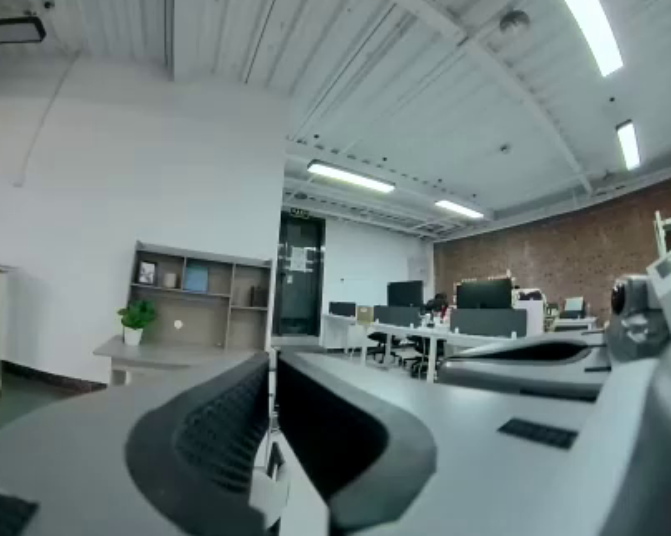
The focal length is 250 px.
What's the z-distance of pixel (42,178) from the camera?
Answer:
Around 0.79m
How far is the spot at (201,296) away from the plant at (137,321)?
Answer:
Around 0.40m
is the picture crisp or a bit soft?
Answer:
a bit soft
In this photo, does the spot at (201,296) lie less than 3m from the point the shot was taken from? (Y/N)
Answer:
Y
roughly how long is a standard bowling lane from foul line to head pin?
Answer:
about 18 metres (60 feet)
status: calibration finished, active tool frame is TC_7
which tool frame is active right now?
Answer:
TC_7
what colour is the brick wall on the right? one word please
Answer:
brown
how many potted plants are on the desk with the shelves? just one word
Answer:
one
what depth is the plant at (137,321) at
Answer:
Around 0.99m
